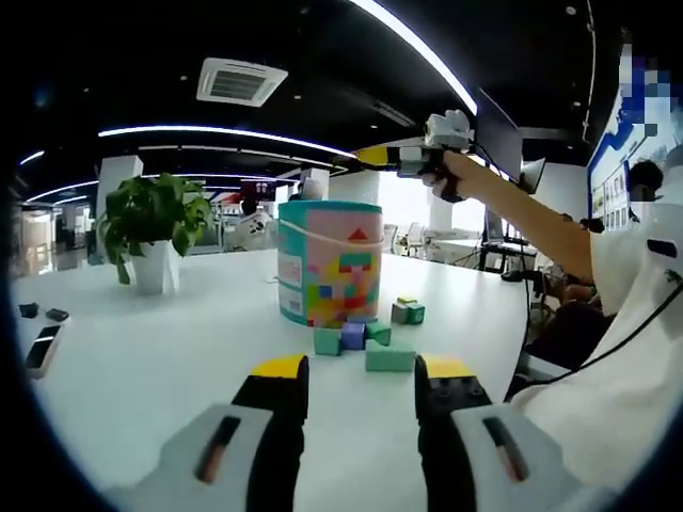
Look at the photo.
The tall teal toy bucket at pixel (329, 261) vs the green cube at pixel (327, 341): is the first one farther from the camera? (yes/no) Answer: Yes
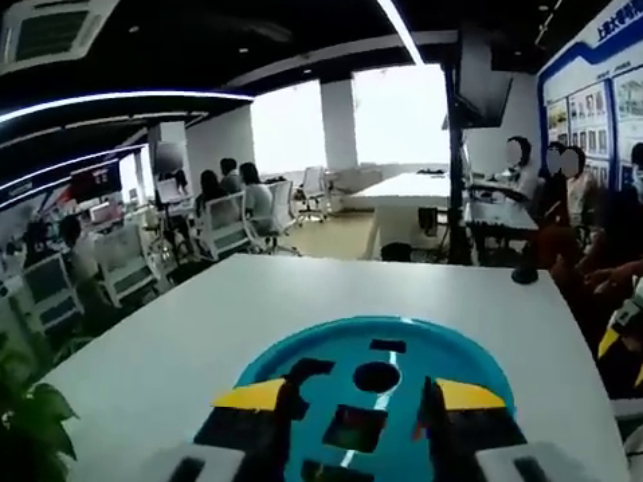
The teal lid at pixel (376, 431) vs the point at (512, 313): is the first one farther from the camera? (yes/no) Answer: No
